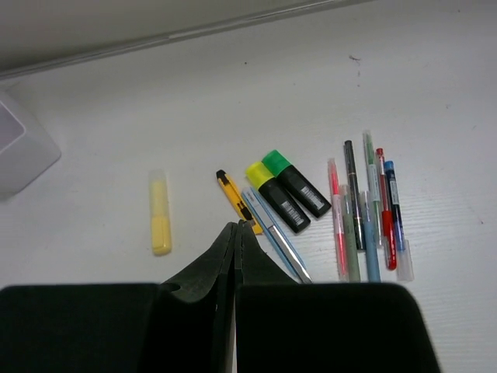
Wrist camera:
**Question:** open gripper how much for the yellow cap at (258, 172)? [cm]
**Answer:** The yellow cap at (258, 172): about 2.8 centimeters.

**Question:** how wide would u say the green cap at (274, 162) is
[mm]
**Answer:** About 25 millimeters, judging by the image.

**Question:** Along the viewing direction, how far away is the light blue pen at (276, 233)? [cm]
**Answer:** It's about 36.6 centimeters away.

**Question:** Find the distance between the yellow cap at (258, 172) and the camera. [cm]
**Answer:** The depth is 39.4 centimeters.

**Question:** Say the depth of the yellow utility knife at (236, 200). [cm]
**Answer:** The yellow utility knife at (236, 200) sits about 39.4 centimeters away.

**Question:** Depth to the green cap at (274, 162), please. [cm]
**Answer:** It's 39.4 centimeters away.

